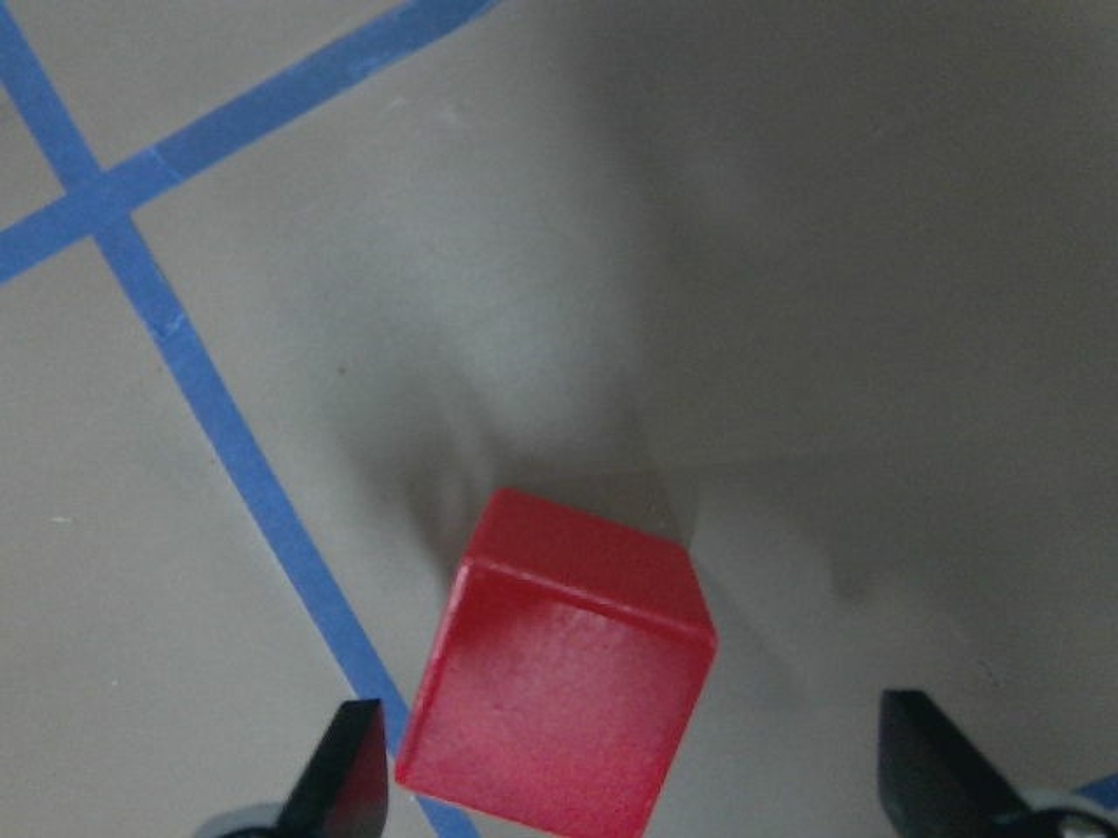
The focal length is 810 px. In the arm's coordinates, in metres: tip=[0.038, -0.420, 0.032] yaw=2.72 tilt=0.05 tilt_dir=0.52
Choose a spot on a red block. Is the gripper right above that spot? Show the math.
Red block: at (572, 655)
Going straight down, the gripper lands at: (626, 712)
Gap right in the image ≈ -0.010 m
Gap up in the image ≈ 0.017 m
Image right, in the arm's axes = (cos(yaw), sin(yaw)) = (cos(2.72), sin(2.72)) = (-0.912, 0.409)
Image up, in the arm's axes = (-sin(yaw), cos(yaw)) = (-0.409, -0.912)
Move = gap right · image right + gap up · image up = -0.010 · (-0.912, 0.409) + 0.017 · (-0.409, -0.912) = (0.002, -0.020) m
Target = tip + move = (0.038, -0.420) + (0.002, -0.020) = (0.040, -0.440) m
Length of the move = √(0.002² + (-0.020)²) = 0.02010 m
Lined up (within 0.02 m)? 0.02010 ≥ 0.02, so no
